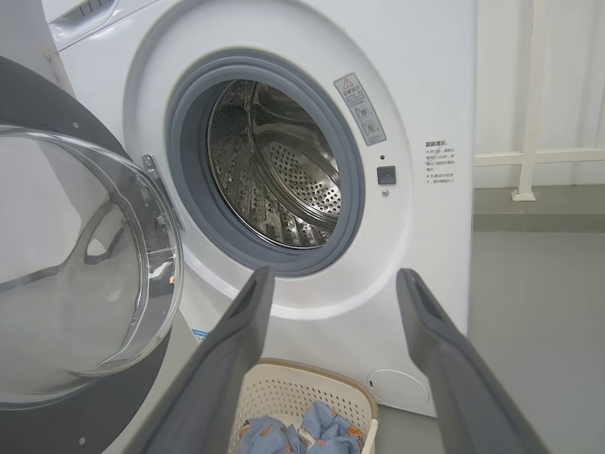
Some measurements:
How far off is the spot at x=459, y=163 from whoever took this picture (centimetres)? Answer: about 31.0 cm
For my depth test, please say which of the spot at x=242, y=151 and the spot at x=106, y=67 is the farther object. Answer: the spot at x=242, y=151
How far back from the lens is the spot at x=368, y=231 (centimetres)? Answer: about 41.9 cm
camera to the spot at x=366, y=400 distance pls
[centimetres] Answer: about 46.9 cm
How far away from the viewer does the spot at x=334, y=386 sit (centimetres)? Answer: about 51.7 cm
Work out how far the spot at x=334, y=386 is from the spot at x=106, y=67. [centimetres] Answer: about 60.8 cm
